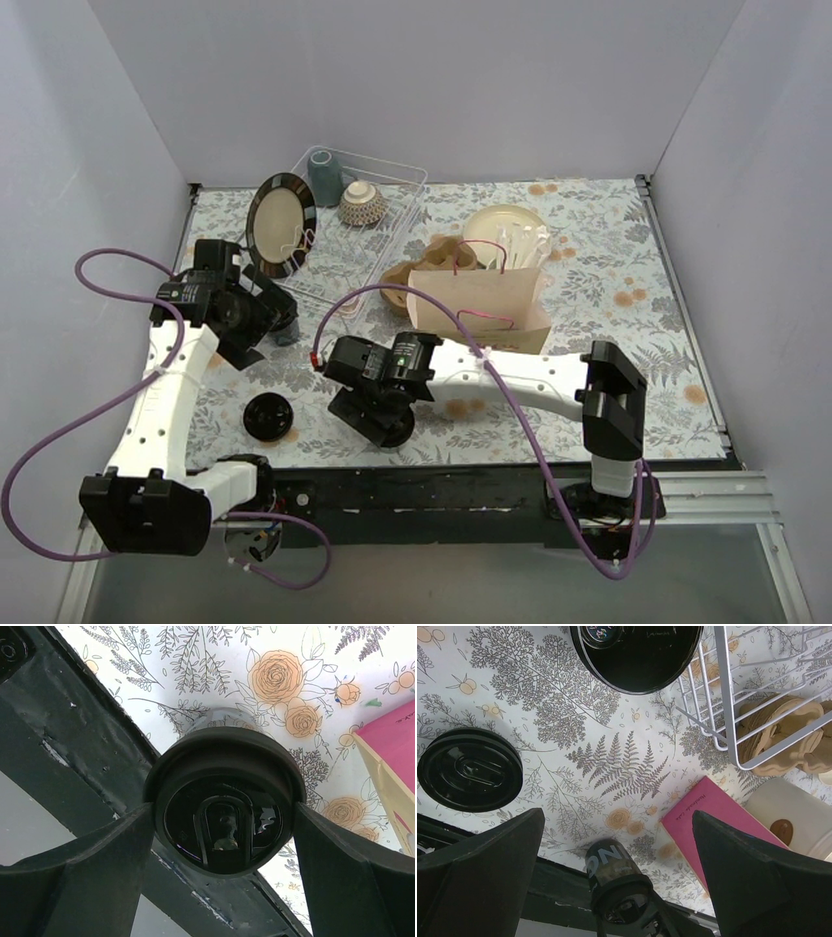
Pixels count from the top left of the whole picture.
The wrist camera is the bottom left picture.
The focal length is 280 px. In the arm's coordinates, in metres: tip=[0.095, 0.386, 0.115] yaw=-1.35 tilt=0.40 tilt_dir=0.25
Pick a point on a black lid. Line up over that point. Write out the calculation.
Black lid: pixel (224, 785)
Going straight down, the gripper lands at: (223, 809)
Offset right in the image ≈ 0.001 m
Offset up in the image ≈ 0.019 m
Image right, in the arm's axes = (cos(yaw), sin(yaw)) = (cos(-1.35), sin(-1.35)) = (0.219, -0.976)
Image up, in the arm's axes = (-sin(yaw), cos(yaw)) = (0.976, 0.219)
Move = offset right × image right + offset up × image up = 0.001 × (0.219, -0.976) + 0.019 × (0.976, 0.219) = (0.019, 0.003) m
New position = tip + move = (0.095, 0.386) + (0.019, 0.003) = (0.114, 0.389) m
Distance to move = √(0.019² + 0.003²) = 0.019 m
Already lined up (within 0.02 m)? 0.019 < 0.02, so yes
